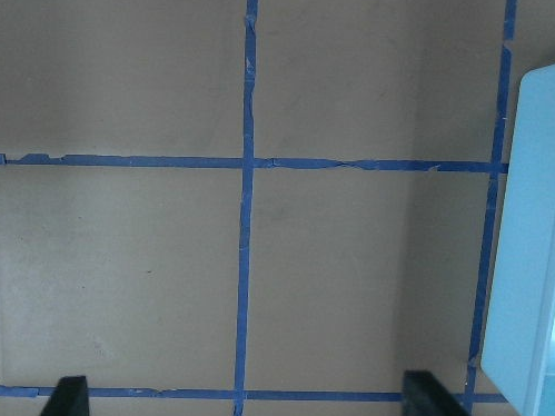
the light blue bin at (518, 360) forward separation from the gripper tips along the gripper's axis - 0.28 meters
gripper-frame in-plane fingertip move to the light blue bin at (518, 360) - right 0.27 meters / down 0.12 meters
